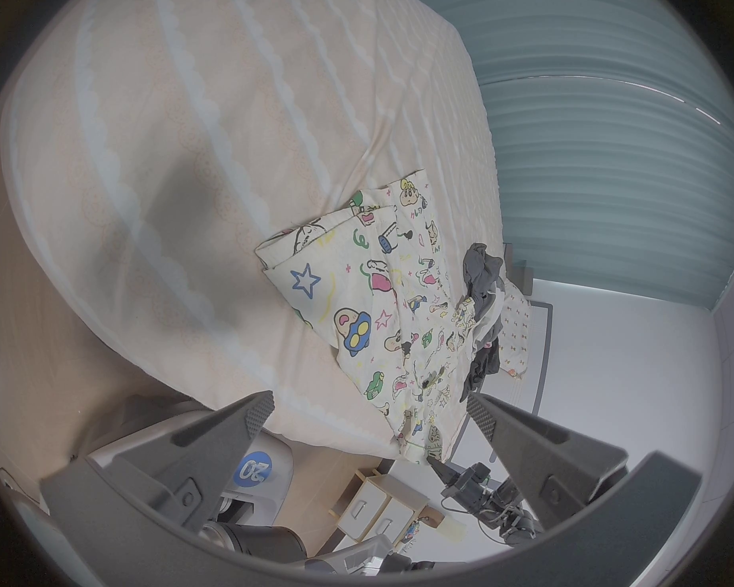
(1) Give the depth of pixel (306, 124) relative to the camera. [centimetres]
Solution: 15.6 centimetres
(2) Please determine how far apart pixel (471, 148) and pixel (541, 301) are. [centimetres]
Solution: 162.8 centimetres
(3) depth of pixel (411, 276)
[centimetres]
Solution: 32.6 centimetres
